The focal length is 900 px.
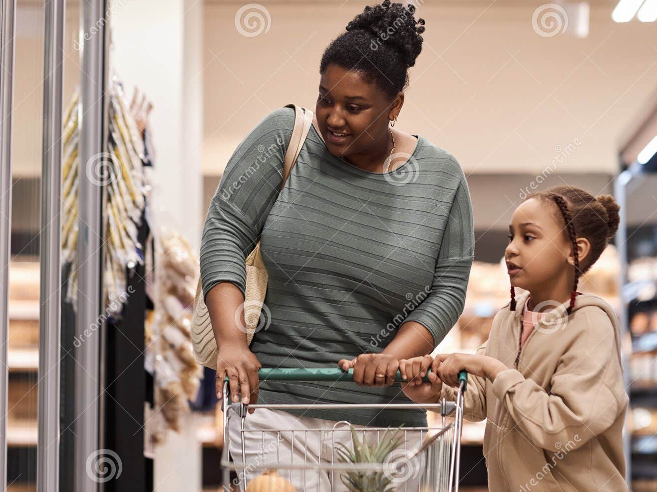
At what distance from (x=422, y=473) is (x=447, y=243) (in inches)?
21.7

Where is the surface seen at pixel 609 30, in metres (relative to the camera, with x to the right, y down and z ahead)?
(2.27, -1.74, 7.29)

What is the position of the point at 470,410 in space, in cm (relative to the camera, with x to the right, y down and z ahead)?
(29, 33, 180)

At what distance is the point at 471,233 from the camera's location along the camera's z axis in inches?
73.0

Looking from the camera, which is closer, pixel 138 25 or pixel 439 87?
pixel 138 25

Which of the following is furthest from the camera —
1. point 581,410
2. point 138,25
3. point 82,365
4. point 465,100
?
point 465,100

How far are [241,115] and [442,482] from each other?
5.90 meters

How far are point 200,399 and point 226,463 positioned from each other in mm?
3665

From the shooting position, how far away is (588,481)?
5.26 feet

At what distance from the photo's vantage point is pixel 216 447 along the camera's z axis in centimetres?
710

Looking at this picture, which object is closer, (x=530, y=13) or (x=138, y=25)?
(x=138, y=25)

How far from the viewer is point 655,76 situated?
24.0 feet

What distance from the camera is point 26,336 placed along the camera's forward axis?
9.16 feet

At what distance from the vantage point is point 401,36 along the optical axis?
185 centimetres

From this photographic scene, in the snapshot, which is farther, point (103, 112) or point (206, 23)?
point (206, 23)

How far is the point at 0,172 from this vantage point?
247cm

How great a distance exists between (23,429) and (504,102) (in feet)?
17.3

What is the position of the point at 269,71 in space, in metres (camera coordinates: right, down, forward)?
(-0.45, -1.33, 6.90)

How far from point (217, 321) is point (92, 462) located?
7.76 feet

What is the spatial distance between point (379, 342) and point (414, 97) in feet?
18.4

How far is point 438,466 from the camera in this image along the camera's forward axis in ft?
4.74

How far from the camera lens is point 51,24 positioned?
329 cm

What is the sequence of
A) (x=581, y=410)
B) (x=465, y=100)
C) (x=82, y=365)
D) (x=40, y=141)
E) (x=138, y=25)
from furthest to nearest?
(x=465, y=100) → (x=138, y=25) → (x=82, y=365) → (x=40, y=141) → (x=581, y=410)
